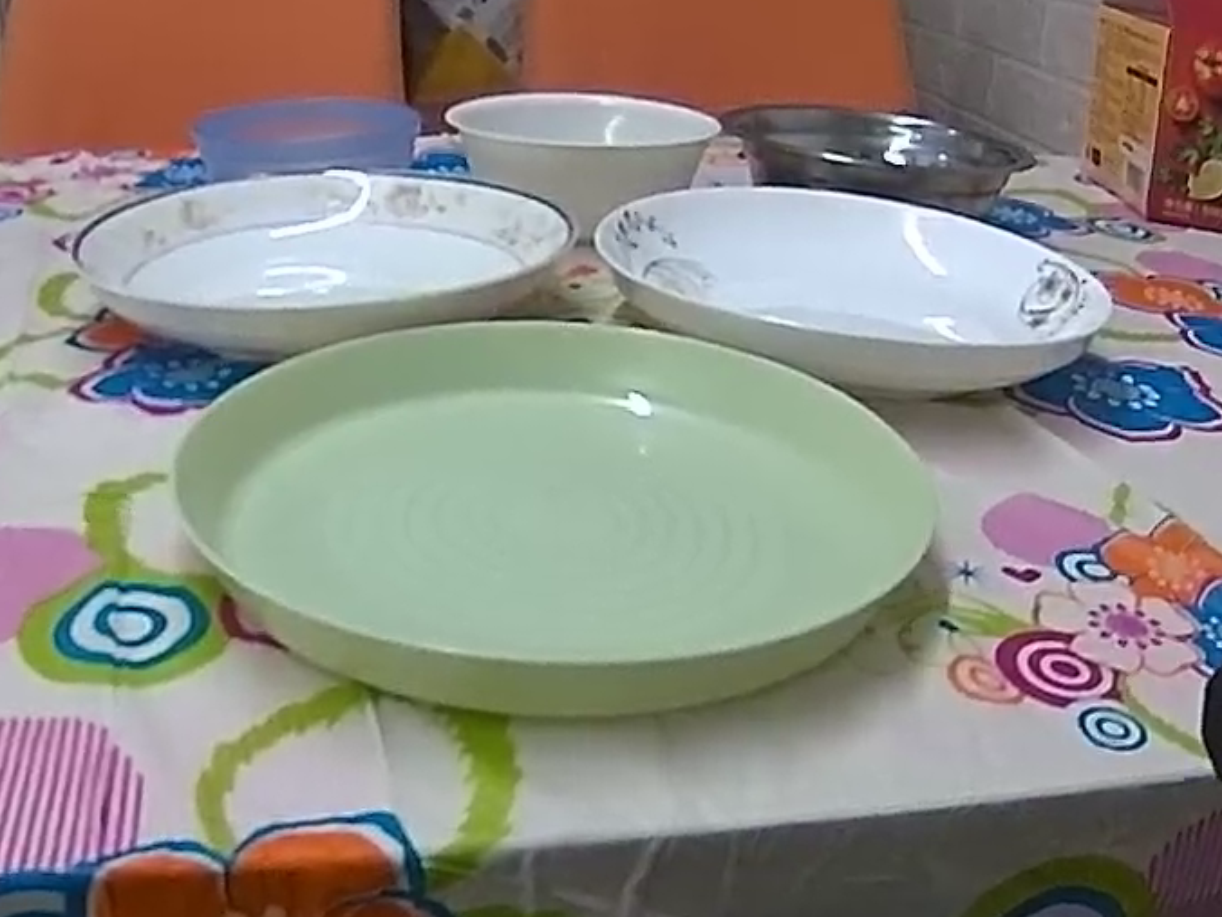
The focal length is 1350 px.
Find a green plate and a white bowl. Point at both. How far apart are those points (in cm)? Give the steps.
Green plate: pixel (467, 518), depth ≈ 33.6 cm
White bowl: pixel (317, 255), depth ≈ 50.2 cm
Gap across the image ≈ 13.3 cm
Depth gap = 50.2 - 33.6 = 16.6 cm
Straight-line distance = √(gap across the image² + depth gap²) = √(13.3² + 16.6²) = 21.3 cm
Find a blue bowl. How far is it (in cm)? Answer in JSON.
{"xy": [255, 149], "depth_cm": 52.8}
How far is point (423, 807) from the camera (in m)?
0.244
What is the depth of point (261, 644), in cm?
28.8
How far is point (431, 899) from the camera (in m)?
0.238
